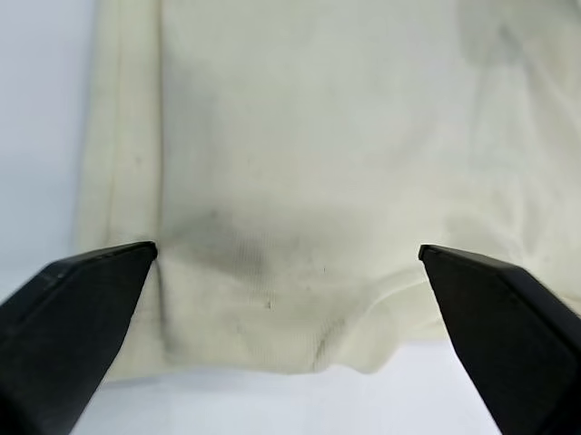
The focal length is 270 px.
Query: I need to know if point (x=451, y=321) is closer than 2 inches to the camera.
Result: no
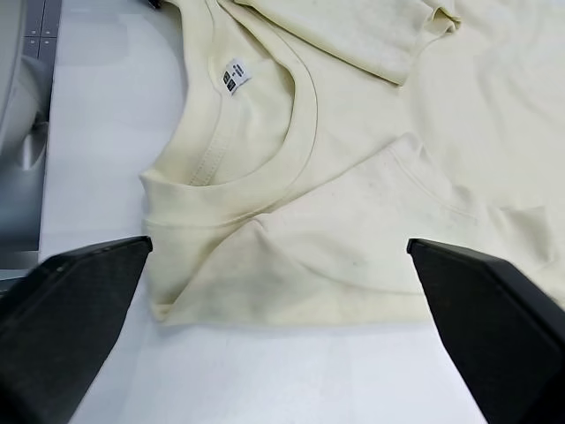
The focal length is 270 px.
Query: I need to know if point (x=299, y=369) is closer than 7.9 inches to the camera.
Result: yes
